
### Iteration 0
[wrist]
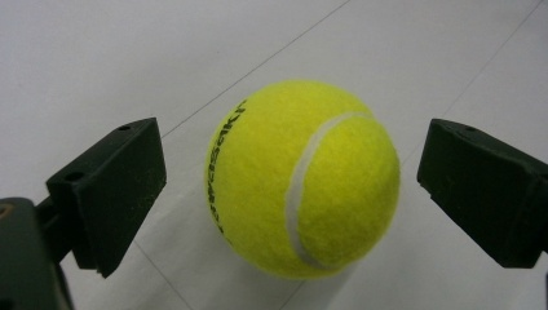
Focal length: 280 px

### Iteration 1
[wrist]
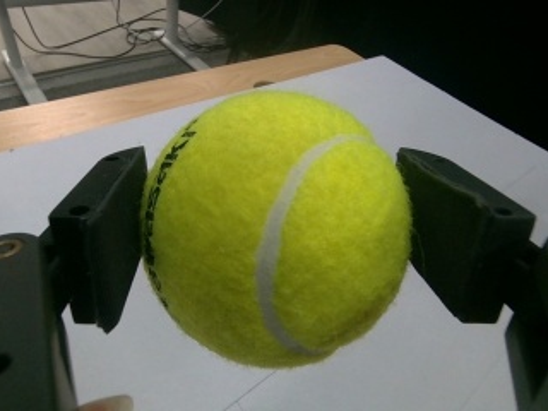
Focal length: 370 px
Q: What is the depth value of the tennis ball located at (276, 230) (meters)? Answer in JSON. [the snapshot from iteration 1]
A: {"estimate_m": 0.060}
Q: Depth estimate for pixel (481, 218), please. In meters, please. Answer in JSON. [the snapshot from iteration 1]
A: {"estimate_m": 0.078}
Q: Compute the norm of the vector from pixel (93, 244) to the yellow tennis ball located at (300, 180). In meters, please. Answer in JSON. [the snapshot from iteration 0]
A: {"estimate_m": 0.049}
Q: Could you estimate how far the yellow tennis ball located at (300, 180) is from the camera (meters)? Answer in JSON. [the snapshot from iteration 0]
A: {"estimate_m": 0.070}
